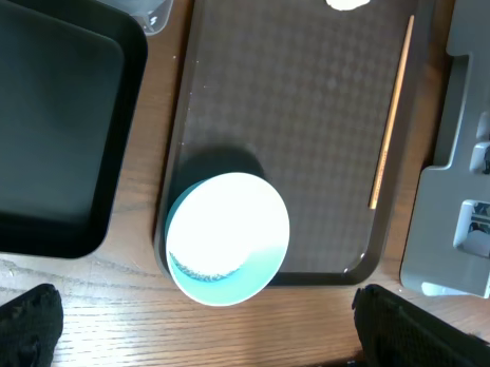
Question: You're trying to reach the white bowl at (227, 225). Move left or right? Answer in JSON.
Answer: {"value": "right"}

Question: The black tray at (6, 69) relative to the end effector axis, up/down, as seen from the wrist camera? Answer in cm. Answer in JSON. Positive means up.
Answer: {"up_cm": 3.6}

Question: Determine whether the black tray at (6, 69) is positioned to the right of the gripper in the frame. Answer in JSON.
Answer: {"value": false}

Question: What's the forward offset of the white bowl from the fingertips along the tool axis? Answer in cm. Answer in JSON.
Answer: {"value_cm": 21.0}

